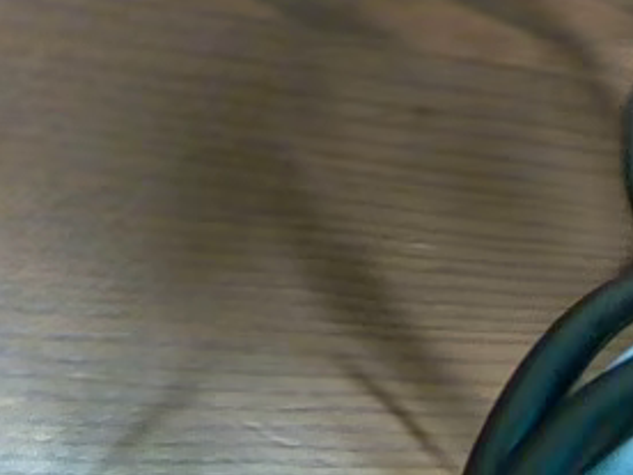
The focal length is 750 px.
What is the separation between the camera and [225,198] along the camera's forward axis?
19.1 cm

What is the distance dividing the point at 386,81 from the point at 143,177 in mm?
66

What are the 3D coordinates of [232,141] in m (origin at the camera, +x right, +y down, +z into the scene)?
(-0.020, -0.023, 0.193)

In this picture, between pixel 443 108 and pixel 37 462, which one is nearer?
pixel 37 462

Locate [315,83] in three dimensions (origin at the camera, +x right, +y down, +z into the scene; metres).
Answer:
(0.001, -0.039, 0.197)

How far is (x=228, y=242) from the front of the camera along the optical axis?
0.19 metres

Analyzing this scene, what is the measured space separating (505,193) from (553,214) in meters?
0.02

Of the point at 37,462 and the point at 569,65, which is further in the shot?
the point at 569,65

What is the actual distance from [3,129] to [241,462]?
3.74 inches

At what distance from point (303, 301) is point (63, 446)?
0.07 metres

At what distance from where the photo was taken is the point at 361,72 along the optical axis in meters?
0.20

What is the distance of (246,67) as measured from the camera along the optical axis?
19.5 centimetres

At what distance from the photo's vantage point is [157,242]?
188 millimetres

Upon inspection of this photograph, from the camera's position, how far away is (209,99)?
0.632ft

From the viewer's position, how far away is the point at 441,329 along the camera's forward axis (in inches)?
7.80

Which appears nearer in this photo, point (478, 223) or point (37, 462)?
point (37, 462)

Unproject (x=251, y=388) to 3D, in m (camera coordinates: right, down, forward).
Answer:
(-0.016, 0.038, 0.189)

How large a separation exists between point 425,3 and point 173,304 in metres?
0.10

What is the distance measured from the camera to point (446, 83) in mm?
203

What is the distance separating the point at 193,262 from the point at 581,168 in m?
0.11

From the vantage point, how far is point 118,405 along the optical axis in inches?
7.24
